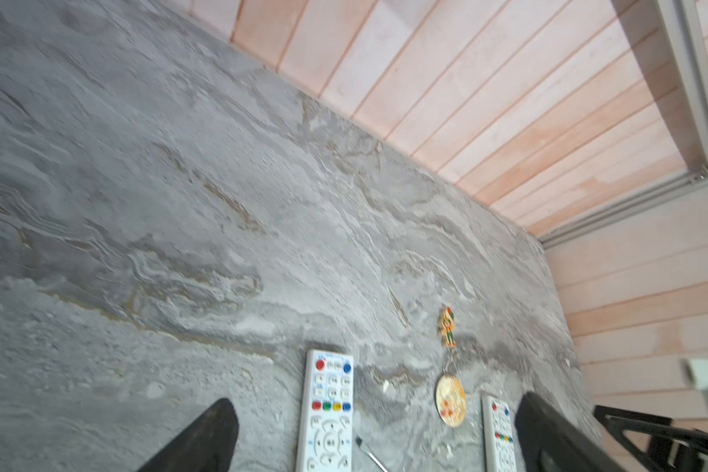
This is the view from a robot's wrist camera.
EE-frame delta to the white remote control located at (325, 430) = 41 millimetres to the left; 158 millimetres down; 97 millimetres forward
gripper lateral delta to the round wooden disc located at (450, 396) = 102 millimetres to the right
gripper approach offset of the round wooden disc located at (450, 396) = 193 millimetres
